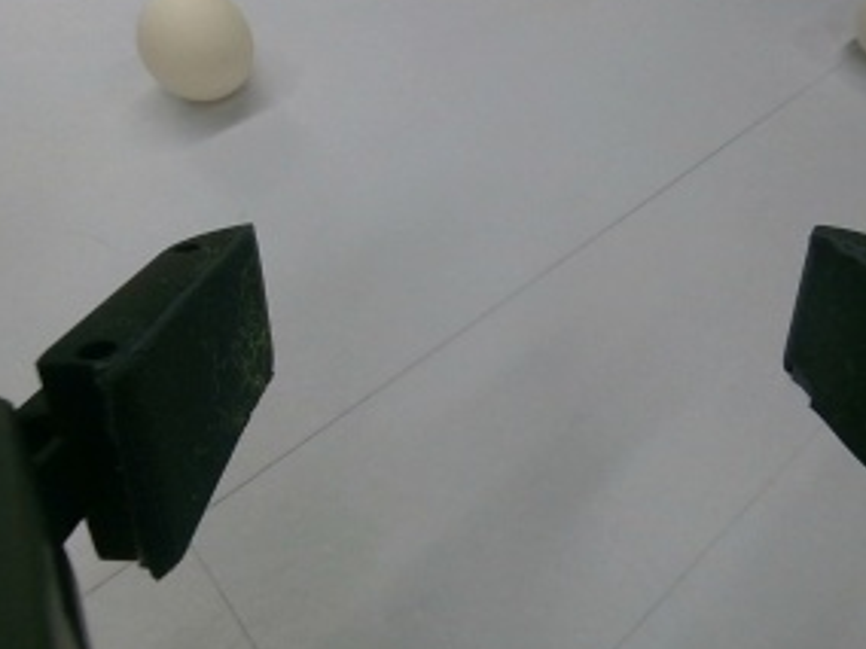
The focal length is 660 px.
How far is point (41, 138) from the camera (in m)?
0.236
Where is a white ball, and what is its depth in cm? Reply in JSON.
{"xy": [193, 28], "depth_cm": 22.7}
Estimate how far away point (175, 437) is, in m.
0.075
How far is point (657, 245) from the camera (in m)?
0.227
